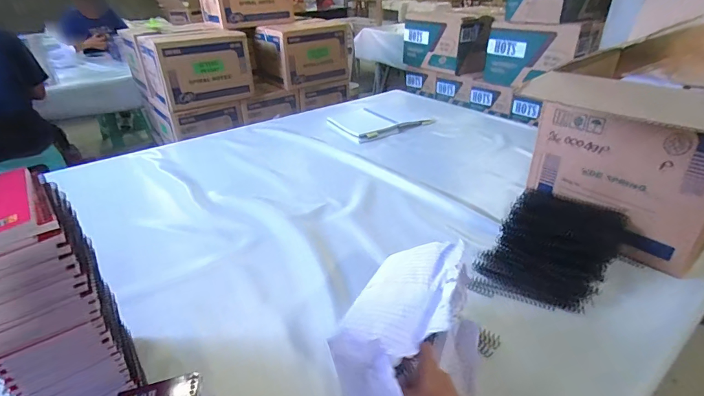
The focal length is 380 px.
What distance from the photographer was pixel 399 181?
911mm

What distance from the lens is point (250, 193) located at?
35.75 inches

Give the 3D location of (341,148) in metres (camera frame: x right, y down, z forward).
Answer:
(-0.029, -0.144, 1.102)

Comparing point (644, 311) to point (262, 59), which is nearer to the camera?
point (644, 311)

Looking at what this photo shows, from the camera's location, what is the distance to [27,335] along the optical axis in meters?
0.340

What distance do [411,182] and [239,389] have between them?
589 millimetres

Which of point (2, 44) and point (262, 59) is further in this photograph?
point (262, 59)

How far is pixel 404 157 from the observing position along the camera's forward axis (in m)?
1.111

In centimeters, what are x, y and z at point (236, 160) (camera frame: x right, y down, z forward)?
(-32.1, -10.3, 105.5)

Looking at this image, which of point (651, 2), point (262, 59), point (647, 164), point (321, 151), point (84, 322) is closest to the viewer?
point (84, 322)

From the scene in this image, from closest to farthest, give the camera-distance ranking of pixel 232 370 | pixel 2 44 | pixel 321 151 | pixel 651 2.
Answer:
pixel 232 370 < pixel 651 2 < pixel 321 151 < pixel 2 44

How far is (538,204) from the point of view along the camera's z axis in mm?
669

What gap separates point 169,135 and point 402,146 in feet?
3.914

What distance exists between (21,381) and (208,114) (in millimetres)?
1475

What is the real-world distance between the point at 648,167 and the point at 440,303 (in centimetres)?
42.4

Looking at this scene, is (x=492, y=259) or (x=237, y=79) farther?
(x=237, y=79)

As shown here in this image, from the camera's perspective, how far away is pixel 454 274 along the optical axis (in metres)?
0.423

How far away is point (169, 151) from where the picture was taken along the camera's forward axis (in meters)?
1.113

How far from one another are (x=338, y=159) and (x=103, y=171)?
0.637m

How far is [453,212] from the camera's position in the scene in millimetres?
779

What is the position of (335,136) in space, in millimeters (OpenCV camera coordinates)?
(-50, -186, 1153)

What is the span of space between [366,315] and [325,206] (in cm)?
42.1

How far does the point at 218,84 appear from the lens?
1.665 m
